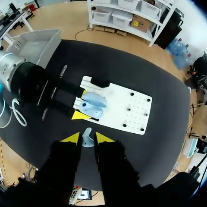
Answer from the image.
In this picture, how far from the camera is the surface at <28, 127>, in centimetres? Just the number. 29.3
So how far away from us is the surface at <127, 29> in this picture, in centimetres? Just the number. 112.4
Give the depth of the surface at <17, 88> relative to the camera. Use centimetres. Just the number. 8.9
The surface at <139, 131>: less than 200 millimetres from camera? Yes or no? No
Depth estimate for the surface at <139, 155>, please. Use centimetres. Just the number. 32.2
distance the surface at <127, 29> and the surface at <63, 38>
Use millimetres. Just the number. 1107
